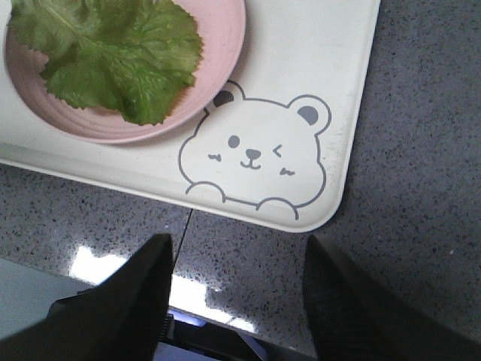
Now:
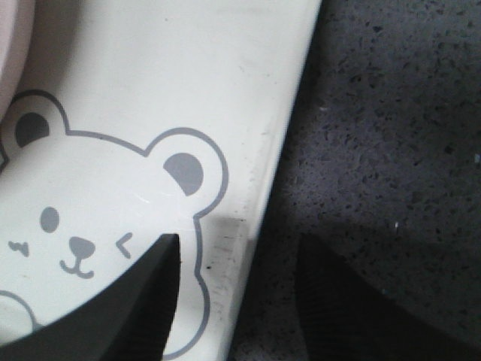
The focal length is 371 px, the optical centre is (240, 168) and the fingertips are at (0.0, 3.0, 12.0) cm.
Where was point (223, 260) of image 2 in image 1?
[332, 154]
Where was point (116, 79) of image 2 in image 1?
[270, 74]
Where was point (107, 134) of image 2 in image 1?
[266, 99]
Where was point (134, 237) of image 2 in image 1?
[283, 146]
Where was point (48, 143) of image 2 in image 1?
[232, 104]
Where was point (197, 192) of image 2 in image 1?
[315, 123]
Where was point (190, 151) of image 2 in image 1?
[311, 105]
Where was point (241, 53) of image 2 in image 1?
[333, 62]
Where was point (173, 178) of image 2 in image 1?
[303, 117]
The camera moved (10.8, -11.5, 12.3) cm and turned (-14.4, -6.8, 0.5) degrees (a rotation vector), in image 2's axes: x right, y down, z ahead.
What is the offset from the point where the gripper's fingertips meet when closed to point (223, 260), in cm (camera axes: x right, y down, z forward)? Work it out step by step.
Match in image 1: (332, 154)
Lens distortion: small
With the camera's turn undone = (332, 154) rotated by (14.4, 6.8, -0.5) degrees = (385, 54)
Parallax in y = 54 - 260 = -206 px
Pixels from centre = 54 - 168 = -114 px
Depth = (focal length * move down - pixels from centre * move ahead) / parallax = (371 * (-11.5) - (-114) * 12.3) / (-206) = (-4266.5 - (-1402.2)) / (-206) = -2864.3 / (-206) = 13.9 cm
Right of the camera = (x - centre x) * depth / focal length = (223 - 240) * 13.9 / 371 = -0.6 cm
Down from the camera = (y - centre y) * depth / focal length = (260 - 168) * 13.9 / 371 = 3.4 cm
Offset = (right, down, depth) - fingertips = (-0.6, 3.4, 13.9) - (0.0, 3.0, 12.0) = (-0.6, 0.4, 1.9) cm
Between the fingers? no
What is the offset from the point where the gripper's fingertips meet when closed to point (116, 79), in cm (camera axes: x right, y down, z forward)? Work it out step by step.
Match in image 1: (270, 74)
Lens distortion: small
With the camera's turn undone = (270, 74) rotated by (14.4, 6.8, -0.5) degrees = (319, -38)
Parallax in x = 319 - 116 = 203 px
Pixels from centre = 319 - 240 = 79 px
Depth = (focal length * move right - pixels from centre * move ahead) / parallax = (371 * 10.8 - 79 * 12.3) / 203 = (4006.8 - 971.7) / 203 = 3035.1 / 203 = 15.0 cm
Right of the camera = (x - centre x) * depth / focal length = (116 - 240) * 15.0 / 371 = -5.0 cm
Down from the camera = (y - centre y) * depth / focal length = (79 - 168) * 15.0 / 371 = -3.6 cm
Offset = (right, down, depth) - fingertips = (-5.0, -3.6, 15.0) - (0.0, 3.0, 12.0) = (-5.0, -6.6, 3.0) cm
Between the fingers? no
